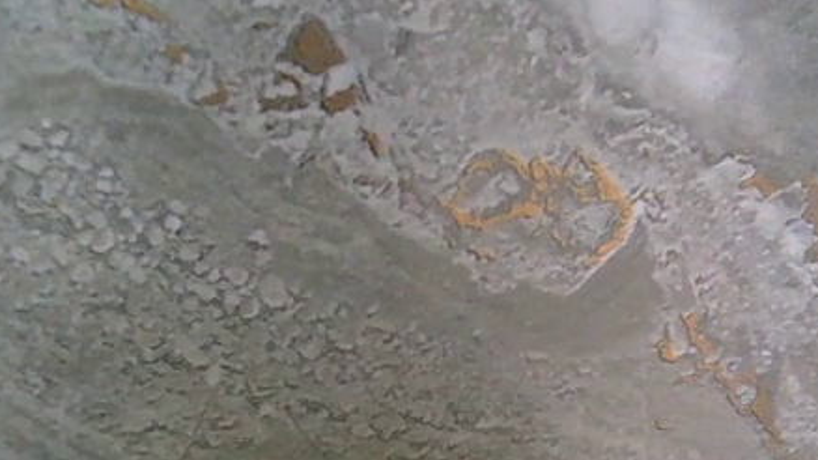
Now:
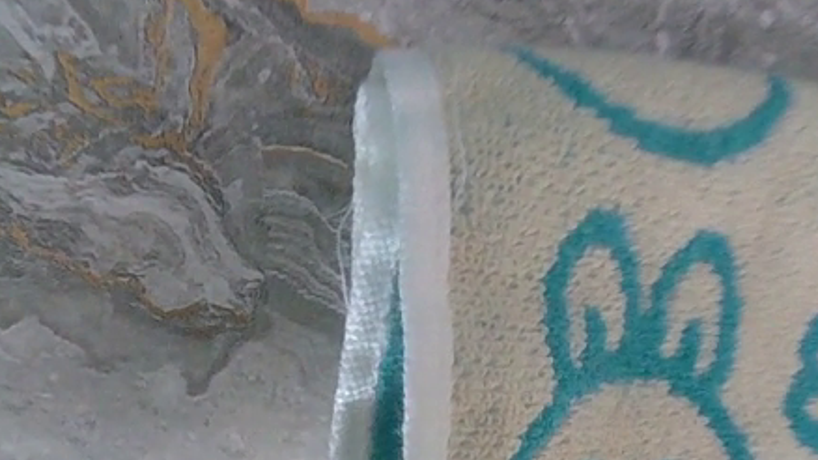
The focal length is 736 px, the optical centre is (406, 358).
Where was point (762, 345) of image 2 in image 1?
out of view
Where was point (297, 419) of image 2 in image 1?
out of view
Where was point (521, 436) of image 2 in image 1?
out of view
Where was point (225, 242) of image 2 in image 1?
out of view
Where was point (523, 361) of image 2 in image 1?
out of view
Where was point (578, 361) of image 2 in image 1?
out of view
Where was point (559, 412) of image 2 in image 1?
out of view
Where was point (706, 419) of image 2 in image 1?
out of view
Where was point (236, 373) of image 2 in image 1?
out of view
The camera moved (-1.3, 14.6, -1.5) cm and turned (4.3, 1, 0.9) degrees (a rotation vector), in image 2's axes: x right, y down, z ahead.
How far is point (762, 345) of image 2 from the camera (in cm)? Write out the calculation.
Same point in image 1: out of view, so can't triangulate
Estimated depth ≈ 11.6 cm
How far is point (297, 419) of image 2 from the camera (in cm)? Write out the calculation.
Same point in image 1: out of view, so can't triangulate
Estimated depth ≈ 13.0 cm
